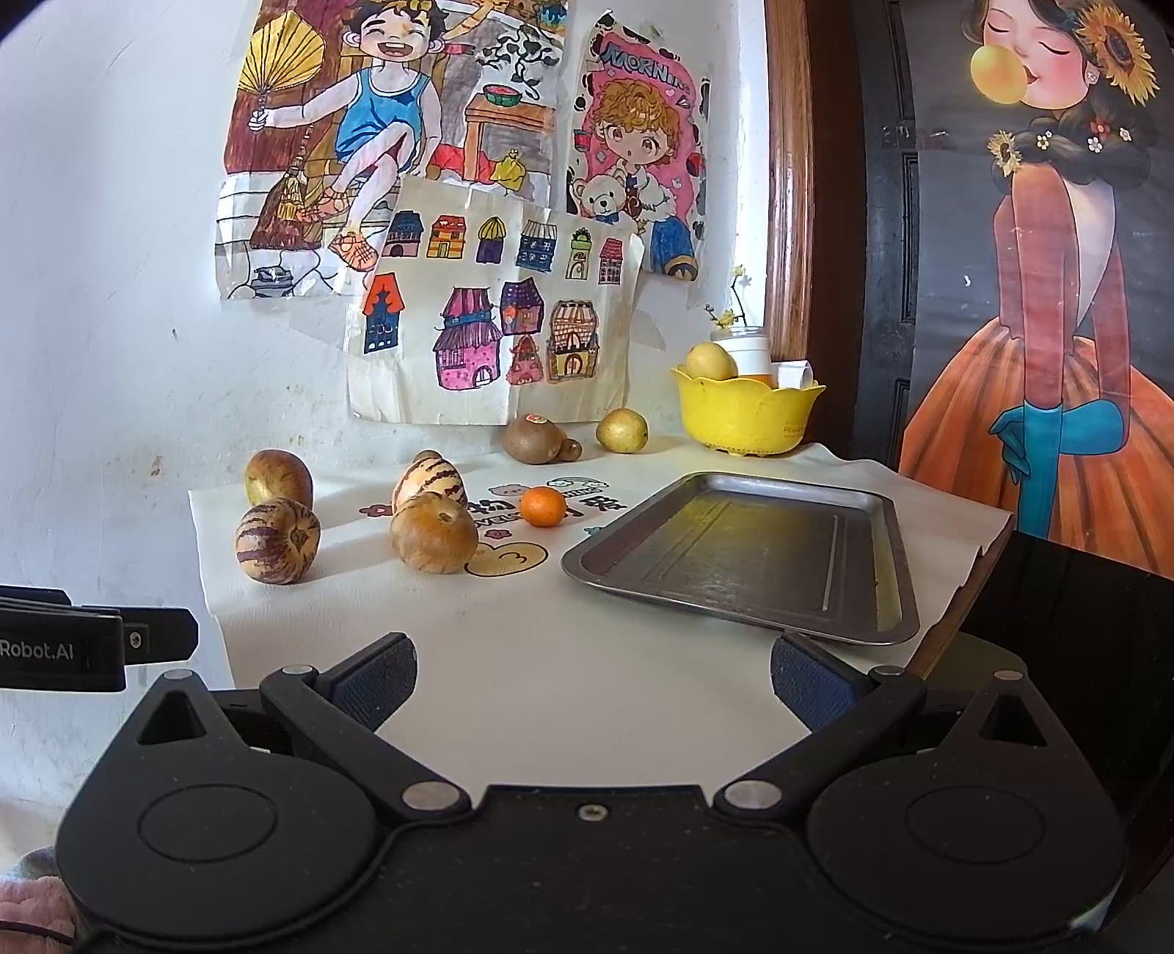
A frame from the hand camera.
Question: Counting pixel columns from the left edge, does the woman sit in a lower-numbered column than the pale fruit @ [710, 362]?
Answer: No.

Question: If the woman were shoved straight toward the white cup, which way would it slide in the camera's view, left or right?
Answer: Left.

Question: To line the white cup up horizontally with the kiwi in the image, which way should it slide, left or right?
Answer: Left.

